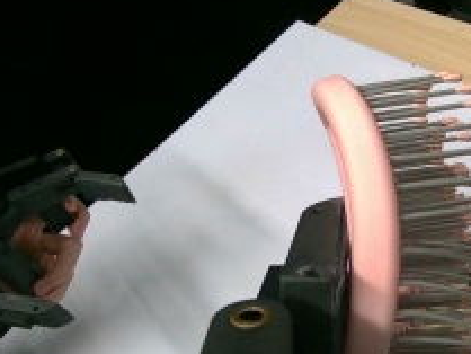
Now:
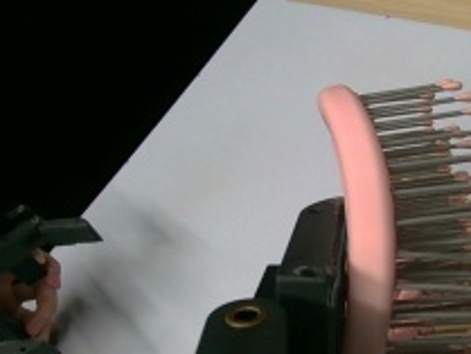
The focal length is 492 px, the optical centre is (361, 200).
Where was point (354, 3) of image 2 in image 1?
[382, 43]
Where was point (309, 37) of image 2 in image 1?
[340, 67]
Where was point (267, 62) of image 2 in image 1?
[298, 82]
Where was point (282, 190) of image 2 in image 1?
[303, 201]
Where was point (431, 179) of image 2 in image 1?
moved
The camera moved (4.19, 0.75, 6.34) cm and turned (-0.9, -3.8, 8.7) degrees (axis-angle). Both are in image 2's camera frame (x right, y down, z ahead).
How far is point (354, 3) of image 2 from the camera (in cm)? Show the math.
Match in image 1: (382, 43)
Lens distortion: small
With the camera's turn undone = (382, 43) rotated by (0.9, 3.8, -8.7) degrees = (390, 30)
Shift in x = 390 - 354 = 36 px
Pixels from centre = 390 - 361 = 29 px
Depth = (focal length × move right - pixels from centre × move ahead) / shift = (492 × 4.19 - 29 × 6.34) / 36 = (2061.48 - 183.86) / 36 = 1877.62 / 36 = 52.2 cm
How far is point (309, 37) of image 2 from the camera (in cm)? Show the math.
Match in image 1: (340, 67)
Lens distortion: small
With the camera's turn undone = (340, 67) rotated by (0.9, 3.8, -8.7) degrees = (352, 61)
Shift in x = 352 - 309 = 43 px
Pixels from centre = 352 - 361 = -9 px
Depth = (focal length × move right - pixels from centre × move ahead) / shift = (492 × 4.19 - (-9) × 6.34) / 43 = (2061.48 - (-57.06)) / 43 = 2118.54 / 43 = 49.3 cm
